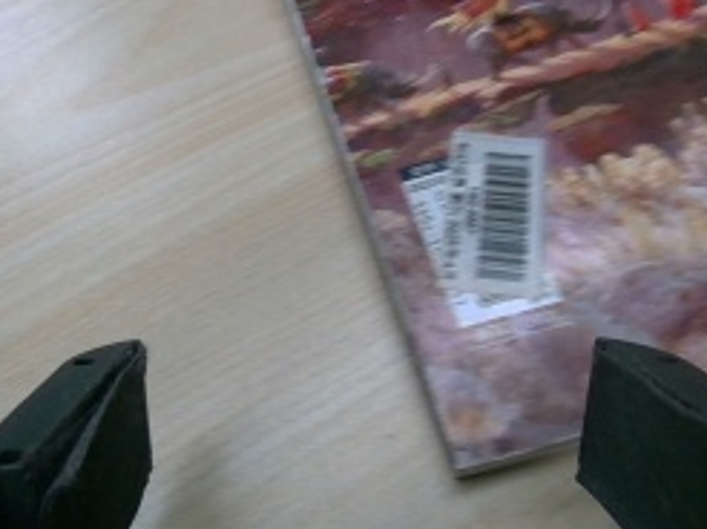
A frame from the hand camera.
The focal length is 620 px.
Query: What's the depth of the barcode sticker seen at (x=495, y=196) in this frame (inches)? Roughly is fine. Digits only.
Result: 5
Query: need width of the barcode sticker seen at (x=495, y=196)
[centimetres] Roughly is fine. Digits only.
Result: 2
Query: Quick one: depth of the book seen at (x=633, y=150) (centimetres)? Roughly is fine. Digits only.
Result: 14
